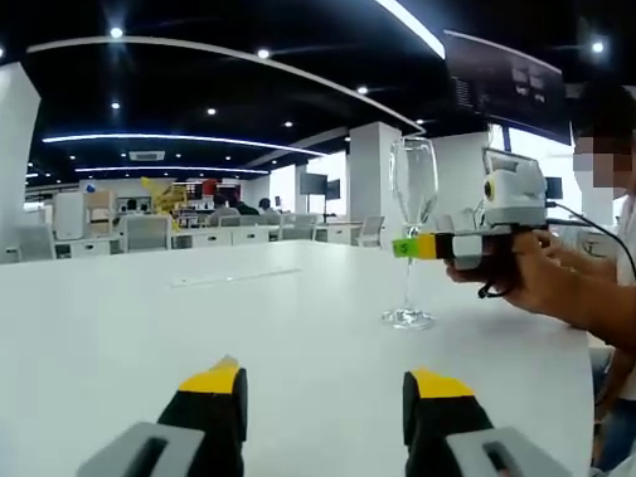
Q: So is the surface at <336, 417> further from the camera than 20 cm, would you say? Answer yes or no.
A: No
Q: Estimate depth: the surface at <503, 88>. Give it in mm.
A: 693 mm
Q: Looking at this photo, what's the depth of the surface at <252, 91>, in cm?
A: 337.9 cm
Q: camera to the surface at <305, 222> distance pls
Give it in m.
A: 2.726 m
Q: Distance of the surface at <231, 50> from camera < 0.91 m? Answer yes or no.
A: No
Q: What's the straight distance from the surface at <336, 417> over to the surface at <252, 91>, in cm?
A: 406.6 cm
